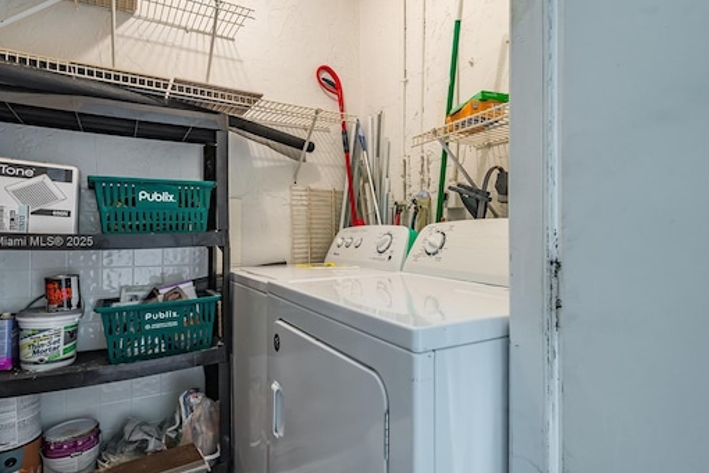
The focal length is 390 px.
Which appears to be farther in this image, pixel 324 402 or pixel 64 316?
pixel 64 316

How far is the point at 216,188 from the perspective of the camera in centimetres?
181

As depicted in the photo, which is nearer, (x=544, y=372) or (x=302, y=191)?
(x=544, y=372)

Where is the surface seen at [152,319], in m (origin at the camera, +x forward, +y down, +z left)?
(1.62, 0.35, 0.84)

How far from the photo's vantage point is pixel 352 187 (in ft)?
7.89

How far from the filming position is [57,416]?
69.8 inches

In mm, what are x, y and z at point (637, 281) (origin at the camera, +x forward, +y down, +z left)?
(560, 66, -415)

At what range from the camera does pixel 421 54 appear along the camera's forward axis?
2.10 meters

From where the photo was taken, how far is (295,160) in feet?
7.77

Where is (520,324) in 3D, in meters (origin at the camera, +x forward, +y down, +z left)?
(0.73, 0.17, -0.32)

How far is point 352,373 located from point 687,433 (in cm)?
55

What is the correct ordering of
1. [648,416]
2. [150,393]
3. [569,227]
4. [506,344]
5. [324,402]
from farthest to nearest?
[150,393], [324,402], [506,344], [569,227], [648,416]

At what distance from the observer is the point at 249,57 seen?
2.27m

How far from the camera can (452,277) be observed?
4.57 feet

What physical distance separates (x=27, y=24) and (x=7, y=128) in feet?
1.62

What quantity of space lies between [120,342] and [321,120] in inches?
62.1

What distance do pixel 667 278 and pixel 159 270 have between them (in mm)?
2031

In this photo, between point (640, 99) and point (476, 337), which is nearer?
point (640, 99)

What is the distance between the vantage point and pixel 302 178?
2.40 metres

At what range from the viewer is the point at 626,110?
1.86 ft

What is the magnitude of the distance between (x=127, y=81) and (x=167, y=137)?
1.13 feet

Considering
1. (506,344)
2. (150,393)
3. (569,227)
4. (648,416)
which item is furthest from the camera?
(150,393)

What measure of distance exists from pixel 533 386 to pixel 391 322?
0.28m
